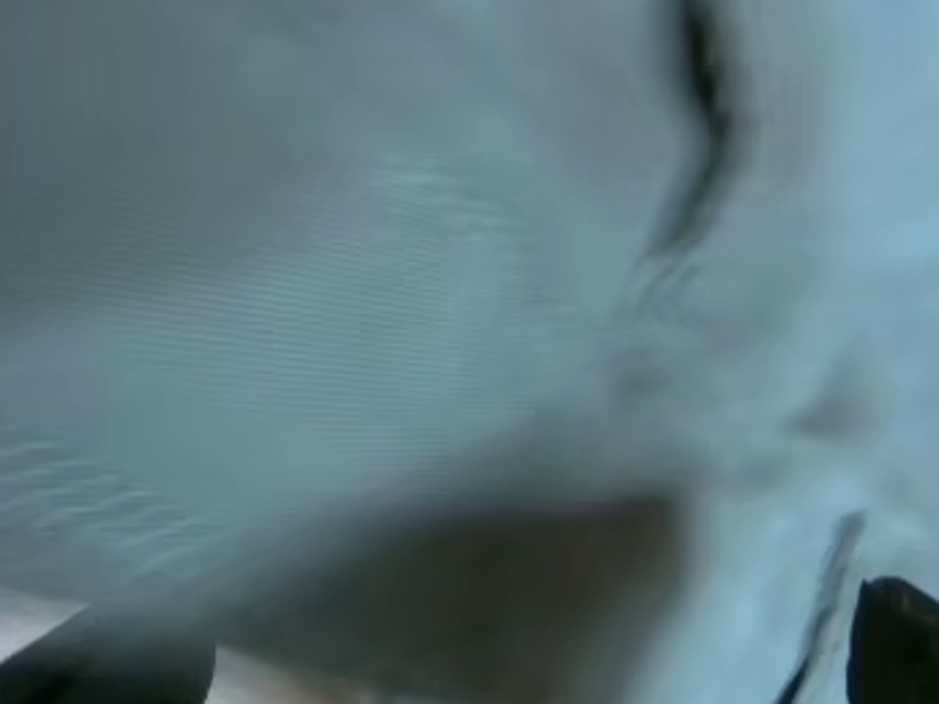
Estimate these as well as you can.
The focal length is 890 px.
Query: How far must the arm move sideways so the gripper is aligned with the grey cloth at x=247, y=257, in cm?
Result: 7.1 cm left
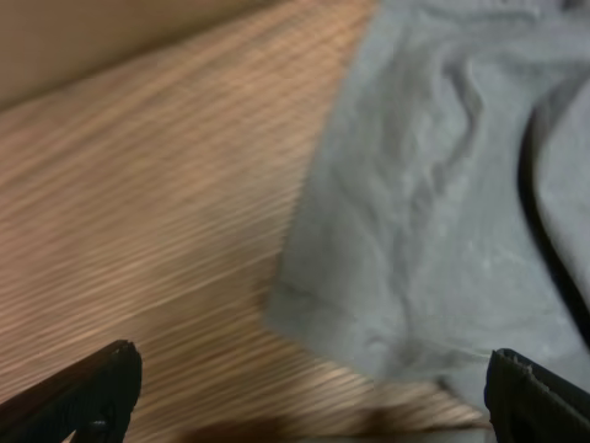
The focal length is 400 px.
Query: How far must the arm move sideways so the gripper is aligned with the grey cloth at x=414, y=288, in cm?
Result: 4.6 cm right
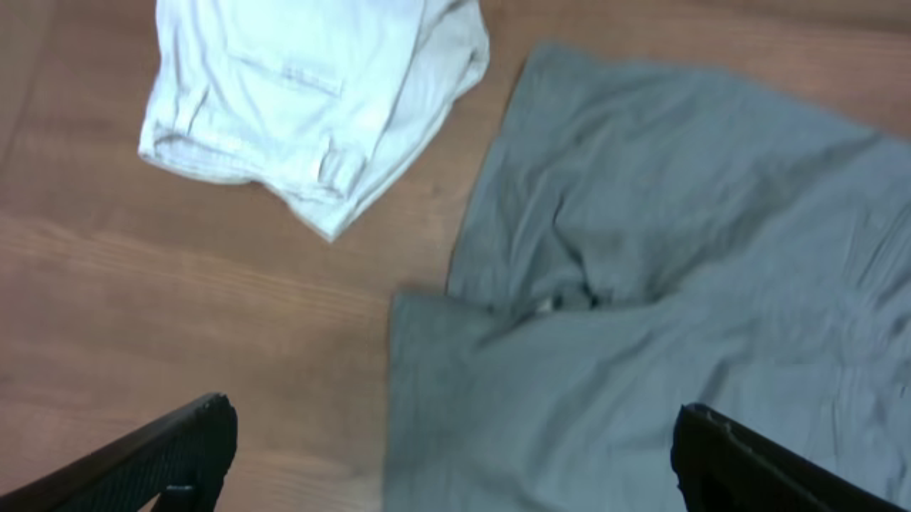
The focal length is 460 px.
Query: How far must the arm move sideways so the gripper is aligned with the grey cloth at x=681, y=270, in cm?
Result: 21.7 cm right
